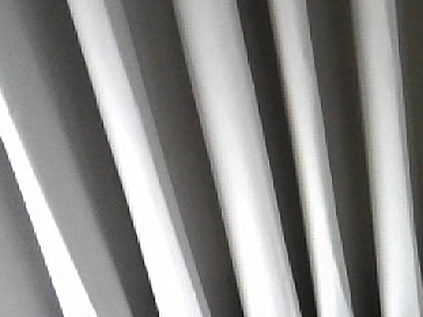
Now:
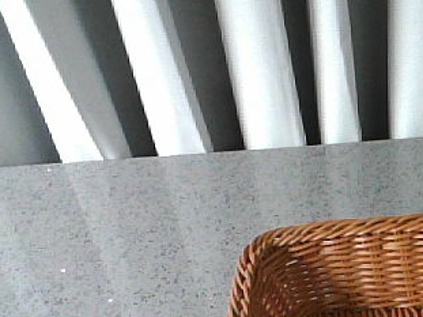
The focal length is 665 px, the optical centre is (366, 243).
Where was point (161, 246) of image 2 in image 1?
out of view
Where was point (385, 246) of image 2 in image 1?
out of view
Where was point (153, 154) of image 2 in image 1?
out of view
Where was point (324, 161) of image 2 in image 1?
out of view
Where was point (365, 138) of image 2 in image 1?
out of view
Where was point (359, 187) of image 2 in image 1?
out of view
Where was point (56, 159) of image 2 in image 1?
out of view
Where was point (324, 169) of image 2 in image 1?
out of view
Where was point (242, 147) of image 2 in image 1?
out of view
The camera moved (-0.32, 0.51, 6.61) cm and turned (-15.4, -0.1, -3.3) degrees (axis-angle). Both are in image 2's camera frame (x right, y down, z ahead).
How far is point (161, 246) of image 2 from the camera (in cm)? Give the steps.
In image 1: out of view, so can't triangulate
Depth by eye ≈ 56.4 cm
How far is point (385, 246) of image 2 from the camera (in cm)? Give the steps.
In image 1: out of view, so can't triangulate
Depth by eye ≈ 46.1 cm
